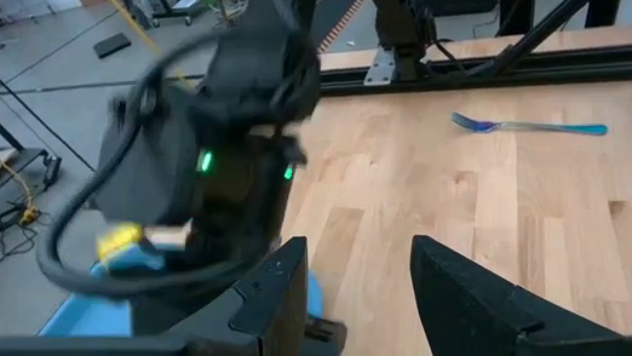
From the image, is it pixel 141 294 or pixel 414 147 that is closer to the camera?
pixel 141 294

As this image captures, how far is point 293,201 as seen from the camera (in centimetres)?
57.6

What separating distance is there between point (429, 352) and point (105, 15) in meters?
6.311

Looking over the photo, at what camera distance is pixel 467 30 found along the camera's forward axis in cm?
262.2

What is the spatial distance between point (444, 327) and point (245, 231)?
0.170 m

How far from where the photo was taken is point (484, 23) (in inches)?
103.50

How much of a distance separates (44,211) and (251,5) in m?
2.640

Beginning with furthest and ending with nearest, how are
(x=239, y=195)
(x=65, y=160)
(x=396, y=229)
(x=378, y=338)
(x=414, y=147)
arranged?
(x=65, y=160)
(x=414, y=147)
(x=396, y=229)
(x=378, y=338)
(x=239, y=195)

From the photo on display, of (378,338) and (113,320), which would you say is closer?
(378,338)

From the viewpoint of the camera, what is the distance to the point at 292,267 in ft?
0.278

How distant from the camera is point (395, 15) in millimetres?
598

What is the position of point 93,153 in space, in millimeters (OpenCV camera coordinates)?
(-1523, -169, 2716)

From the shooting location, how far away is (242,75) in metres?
0.255

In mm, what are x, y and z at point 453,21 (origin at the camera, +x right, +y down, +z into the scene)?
(975, -1109, 2786)

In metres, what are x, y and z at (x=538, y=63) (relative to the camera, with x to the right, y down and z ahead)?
(0.360, -0.185, 0.630)

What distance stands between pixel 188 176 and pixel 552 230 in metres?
0.402

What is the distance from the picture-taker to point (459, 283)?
0.076 m

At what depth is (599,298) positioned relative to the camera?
0.357m

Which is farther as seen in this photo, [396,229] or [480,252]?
[396,229]

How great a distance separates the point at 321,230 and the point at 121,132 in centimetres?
34.9

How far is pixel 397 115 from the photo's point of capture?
0.660 meters

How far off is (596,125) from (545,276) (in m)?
0.258

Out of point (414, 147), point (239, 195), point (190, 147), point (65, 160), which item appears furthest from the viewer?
point (65, 160)
